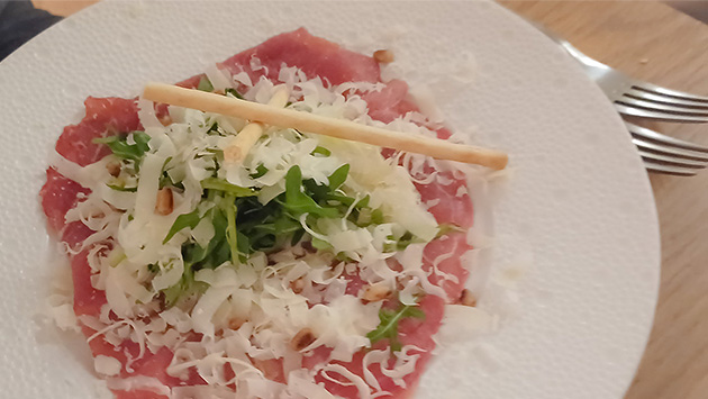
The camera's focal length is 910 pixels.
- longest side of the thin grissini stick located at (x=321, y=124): 6.2 inches
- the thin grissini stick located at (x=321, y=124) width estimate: 0.3 inches
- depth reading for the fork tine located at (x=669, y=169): 16.8 inches
